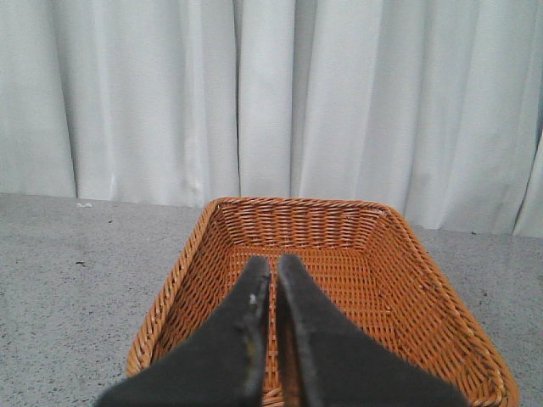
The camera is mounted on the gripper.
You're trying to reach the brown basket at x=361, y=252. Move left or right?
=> right
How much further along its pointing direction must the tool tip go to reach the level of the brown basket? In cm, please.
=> 37.3 cm
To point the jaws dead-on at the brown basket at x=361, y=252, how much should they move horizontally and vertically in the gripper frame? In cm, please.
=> right by 11.9 cm and down by 19.5 cm
